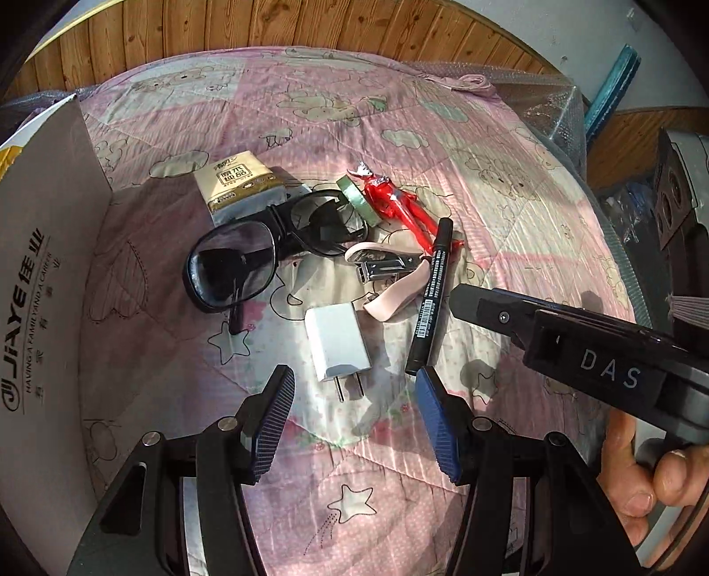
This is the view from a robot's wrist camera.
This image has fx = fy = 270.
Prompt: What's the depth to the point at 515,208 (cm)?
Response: 30.4 cm.

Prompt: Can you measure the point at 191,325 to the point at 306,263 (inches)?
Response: 3.6 in.

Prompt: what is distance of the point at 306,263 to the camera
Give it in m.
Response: 0.192 m.

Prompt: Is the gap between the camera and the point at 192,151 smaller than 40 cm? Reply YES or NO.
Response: YES.

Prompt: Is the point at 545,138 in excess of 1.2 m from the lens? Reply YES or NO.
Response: NO.

